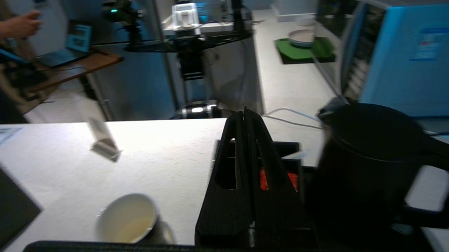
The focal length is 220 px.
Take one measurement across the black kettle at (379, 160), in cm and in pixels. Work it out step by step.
Real size ≈ 17.5 cm
Opposite edges: (379, 105), (379, 228)
Size in pixels = 228 − 105 = 123 px
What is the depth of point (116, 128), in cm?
70.4
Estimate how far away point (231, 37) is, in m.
1.385
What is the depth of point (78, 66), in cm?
141.3
